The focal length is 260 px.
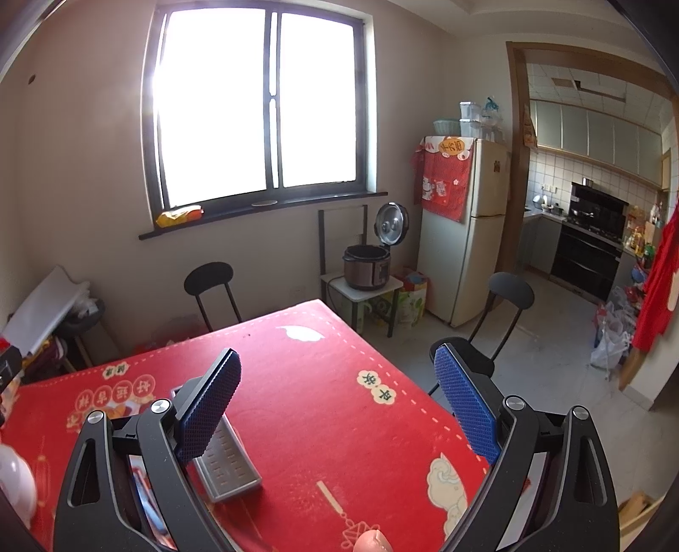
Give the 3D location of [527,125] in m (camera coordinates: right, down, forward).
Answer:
(1.431, -1.168, 1.286)

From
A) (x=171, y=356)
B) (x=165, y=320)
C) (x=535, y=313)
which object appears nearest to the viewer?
(x=171, y=356)

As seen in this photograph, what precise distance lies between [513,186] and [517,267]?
1350 mm

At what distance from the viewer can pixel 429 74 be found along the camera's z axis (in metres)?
1.493

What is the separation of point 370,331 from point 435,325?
510 mm

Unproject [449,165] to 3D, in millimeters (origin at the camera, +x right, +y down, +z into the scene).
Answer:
(743, -759, 1471)

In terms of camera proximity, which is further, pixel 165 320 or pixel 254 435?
pixel 165 320

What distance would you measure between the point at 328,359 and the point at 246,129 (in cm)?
130.2

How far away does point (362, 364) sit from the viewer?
603mm

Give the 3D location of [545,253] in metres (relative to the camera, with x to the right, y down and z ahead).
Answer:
(2.569, -0.353, 2.433)

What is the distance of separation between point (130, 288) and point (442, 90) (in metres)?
2.601

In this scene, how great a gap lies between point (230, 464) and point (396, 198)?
1.851 meters

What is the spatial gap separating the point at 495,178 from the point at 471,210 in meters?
0.308

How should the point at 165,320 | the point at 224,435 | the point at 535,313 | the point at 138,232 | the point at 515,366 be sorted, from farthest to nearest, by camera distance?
the point at 535,313
the point at 515,366
the point at 165,320
the point at 138,232
the point at 224,435

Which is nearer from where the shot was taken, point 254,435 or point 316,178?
point 254,435

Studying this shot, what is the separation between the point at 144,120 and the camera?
85.7cm

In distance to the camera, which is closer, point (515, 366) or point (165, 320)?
point (165, 320)

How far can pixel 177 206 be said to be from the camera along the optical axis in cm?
119.3

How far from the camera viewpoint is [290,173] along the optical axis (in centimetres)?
149.9

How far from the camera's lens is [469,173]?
1.355 metres

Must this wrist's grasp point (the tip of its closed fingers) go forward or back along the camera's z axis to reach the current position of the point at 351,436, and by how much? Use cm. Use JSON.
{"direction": "forward", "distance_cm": 29.9}

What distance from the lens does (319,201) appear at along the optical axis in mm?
1497

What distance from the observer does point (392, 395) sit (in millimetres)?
514

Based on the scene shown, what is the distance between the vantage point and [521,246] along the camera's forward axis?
2351 mm

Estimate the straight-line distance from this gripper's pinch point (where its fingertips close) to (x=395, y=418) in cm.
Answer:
42.2

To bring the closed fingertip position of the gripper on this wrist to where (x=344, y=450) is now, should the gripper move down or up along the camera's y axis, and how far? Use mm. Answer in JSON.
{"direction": "down", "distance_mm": 265}

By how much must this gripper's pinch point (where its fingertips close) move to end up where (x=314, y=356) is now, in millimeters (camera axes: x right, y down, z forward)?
(-52, 146, 503)
